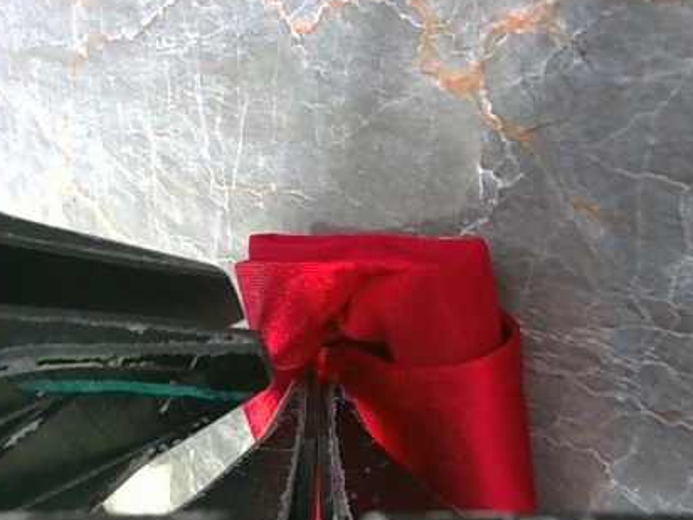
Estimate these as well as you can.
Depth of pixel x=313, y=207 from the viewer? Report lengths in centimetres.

16.8cm.

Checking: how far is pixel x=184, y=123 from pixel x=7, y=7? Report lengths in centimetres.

16.2cm.

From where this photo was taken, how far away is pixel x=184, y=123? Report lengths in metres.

0.207m.

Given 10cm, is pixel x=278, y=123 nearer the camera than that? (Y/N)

N.

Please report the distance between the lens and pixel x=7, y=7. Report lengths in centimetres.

30.5cm.

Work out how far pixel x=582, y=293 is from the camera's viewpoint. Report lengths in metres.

0.117m.

